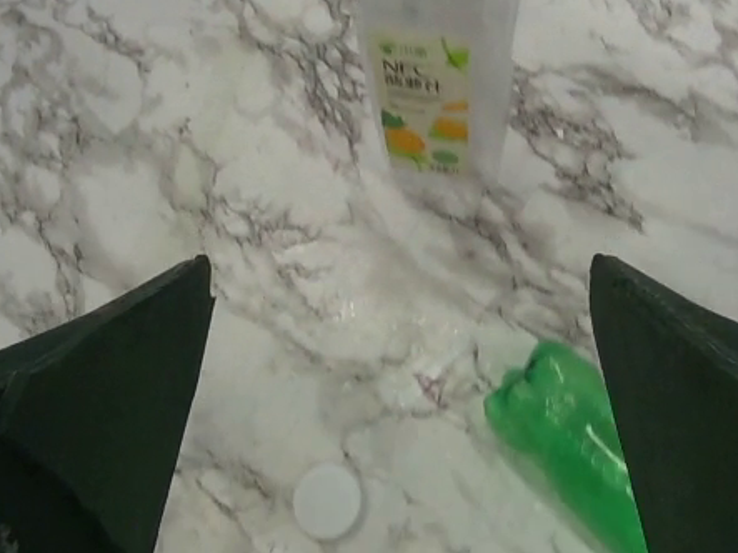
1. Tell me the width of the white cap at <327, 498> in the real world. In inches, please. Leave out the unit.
1.5
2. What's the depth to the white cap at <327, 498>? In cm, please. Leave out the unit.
36.2
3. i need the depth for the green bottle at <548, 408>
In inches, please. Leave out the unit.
12.7
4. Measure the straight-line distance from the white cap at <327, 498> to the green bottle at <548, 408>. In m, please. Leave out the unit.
0.138
